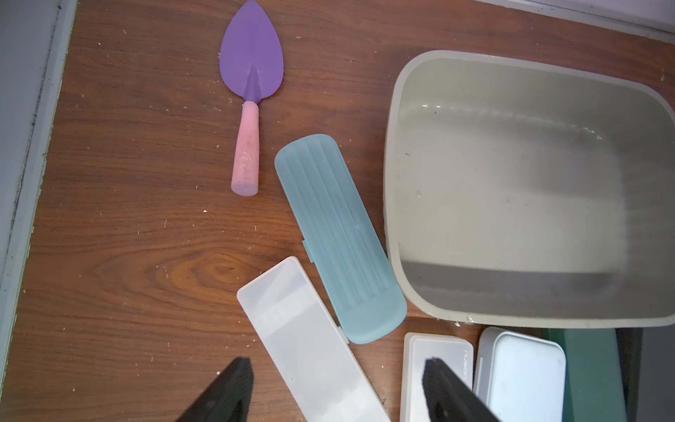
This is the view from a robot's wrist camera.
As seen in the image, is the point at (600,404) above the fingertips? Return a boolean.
false
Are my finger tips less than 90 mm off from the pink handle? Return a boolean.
false
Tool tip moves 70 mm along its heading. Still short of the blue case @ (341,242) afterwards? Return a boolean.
true
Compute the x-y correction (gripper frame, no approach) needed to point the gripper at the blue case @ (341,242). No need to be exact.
right by 4 mm, down by 50 mm
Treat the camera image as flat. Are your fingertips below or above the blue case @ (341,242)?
below
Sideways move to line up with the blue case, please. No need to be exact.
right by 4 mm
